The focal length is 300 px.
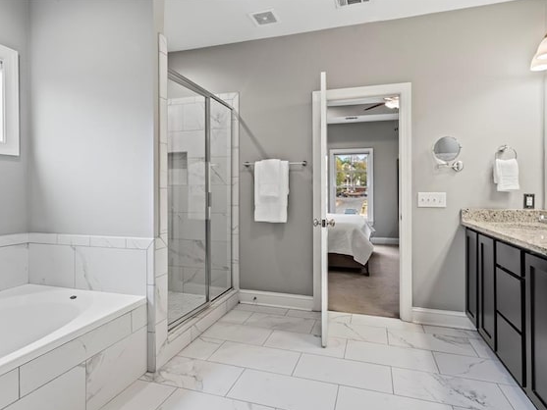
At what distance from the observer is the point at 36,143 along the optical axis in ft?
7.16

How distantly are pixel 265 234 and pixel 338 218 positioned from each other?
6.61ft

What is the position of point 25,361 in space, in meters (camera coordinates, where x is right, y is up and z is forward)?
(-0.99, -0.63, 1.26)

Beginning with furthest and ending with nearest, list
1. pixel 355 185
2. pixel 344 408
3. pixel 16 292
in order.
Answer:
pixel 355 185, pixel 16 292, pixel 344 408

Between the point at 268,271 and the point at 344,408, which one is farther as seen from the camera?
the point at 268,271

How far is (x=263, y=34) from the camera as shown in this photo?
9.57 ft

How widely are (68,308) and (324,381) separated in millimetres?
1584

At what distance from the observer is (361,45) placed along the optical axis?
105 inches

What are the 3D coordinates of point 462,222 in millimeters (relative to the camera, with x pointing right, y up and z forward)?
(1566, -142, 2419)

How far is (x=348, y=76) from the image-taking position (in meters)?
2.73

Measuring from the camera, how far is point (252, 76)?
9.91 ft

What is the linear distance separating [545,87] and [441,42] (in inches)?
34.1

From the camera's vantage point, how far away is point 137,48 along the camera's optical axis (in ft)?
6.35

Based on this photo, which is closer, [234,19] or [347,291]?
[234,19]

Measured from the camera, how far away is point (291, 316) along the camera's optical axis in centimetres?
276

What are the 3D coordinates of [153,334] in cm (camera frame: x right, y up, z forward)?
(-74, -81, 191)

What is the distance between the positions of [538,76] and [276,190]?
2.30 m

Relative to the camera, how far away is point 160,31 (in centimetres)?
197

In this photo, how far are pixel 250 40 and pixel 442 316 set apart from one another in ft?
10.2

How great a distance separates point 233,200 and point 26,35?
6.41ft

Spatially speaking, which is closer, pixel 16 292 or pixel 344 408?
pixel 344 408

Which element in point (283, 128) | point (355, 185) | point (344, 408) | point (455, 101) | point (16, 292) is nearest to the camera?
point (344, 408)

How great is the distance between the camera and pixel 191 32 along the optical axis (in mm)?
2900
